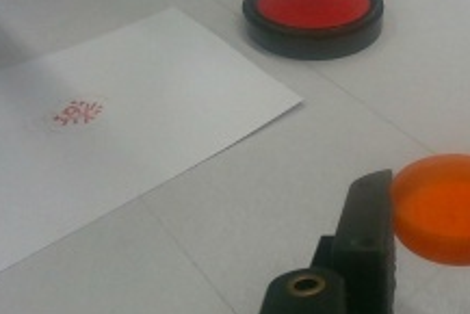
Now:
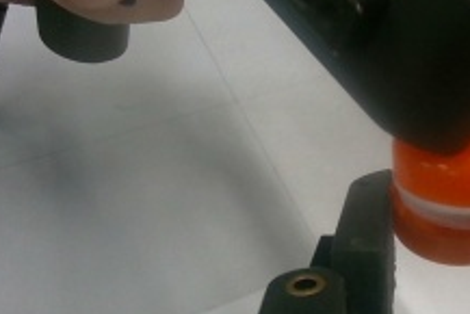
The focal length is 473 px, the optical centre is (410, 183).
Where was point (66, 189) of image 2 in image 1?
out of view
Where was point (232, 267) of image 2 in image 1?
out of view
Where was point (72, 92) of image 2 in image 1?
out of view
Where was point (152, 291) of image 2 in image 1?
out of view
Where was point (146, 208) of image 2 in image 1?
out of view
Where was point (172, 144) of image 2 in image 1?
out of view
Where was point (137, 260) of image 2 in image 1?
out of view
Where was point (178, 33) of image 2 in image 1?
out of view
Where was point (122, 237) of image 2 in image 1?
out of view
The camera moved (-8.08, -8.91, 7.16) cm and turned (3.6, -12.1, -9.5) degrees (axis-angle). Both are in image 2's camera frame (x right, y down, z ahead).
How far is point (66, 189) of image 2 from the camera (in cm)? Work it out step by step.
In image 1: out of view, so can't triangulate
Estimated depth ≈ 18.3 cm
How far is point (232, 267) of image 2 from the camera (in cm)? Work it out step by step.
In image 1: out of view, so can't triangulate
Estimated depth ≈ 16.0 cm
